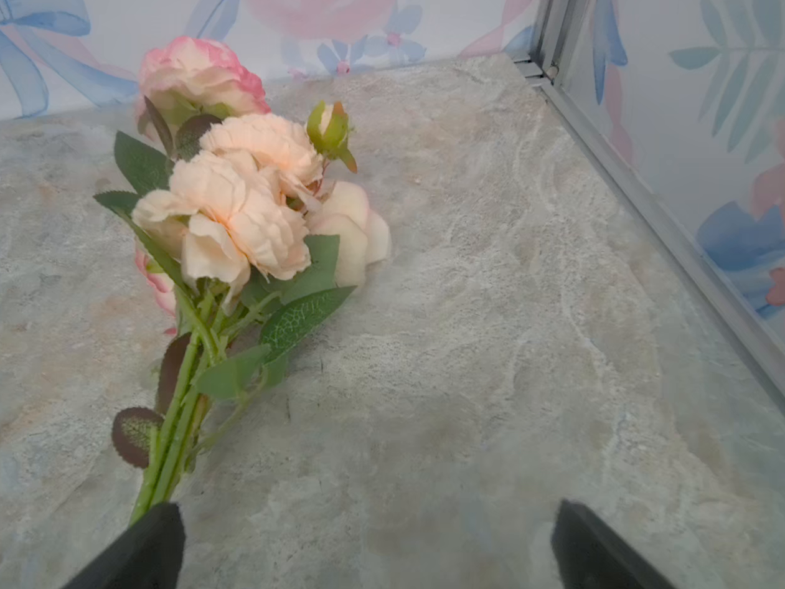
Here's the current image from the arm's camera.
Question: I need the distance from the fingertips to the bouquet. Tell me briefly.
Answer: Around 12.1 centimetres to the bouquet.

